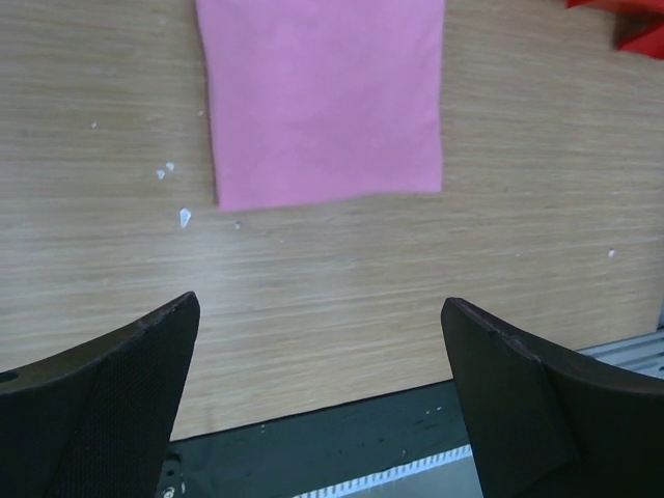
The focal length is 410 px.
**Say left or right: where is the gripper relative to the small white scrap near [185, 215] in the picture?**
right

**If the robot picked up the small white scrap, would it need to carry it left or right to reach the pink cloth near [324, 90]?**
right

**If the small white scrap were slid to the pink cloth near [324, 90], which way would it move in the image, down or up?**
up

